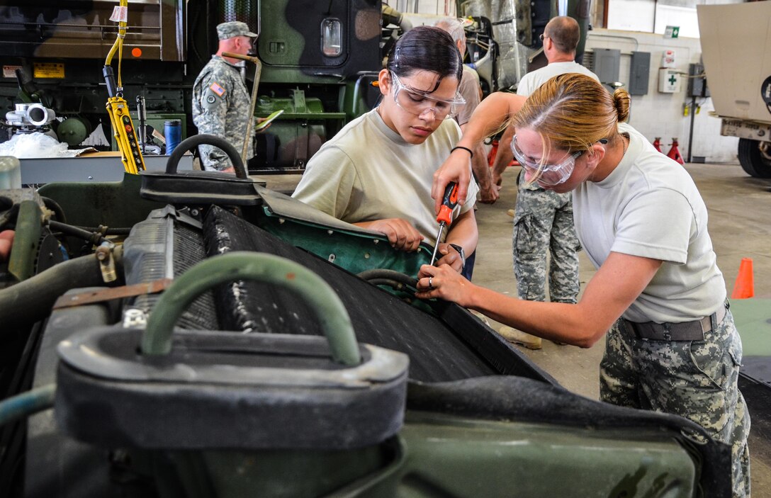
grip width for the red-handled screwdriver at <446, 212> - 3cm
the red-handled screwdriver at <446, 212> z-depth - 219cm
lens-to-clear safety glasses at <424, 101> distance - 214cm
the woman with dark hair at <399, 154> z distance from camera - 224cm
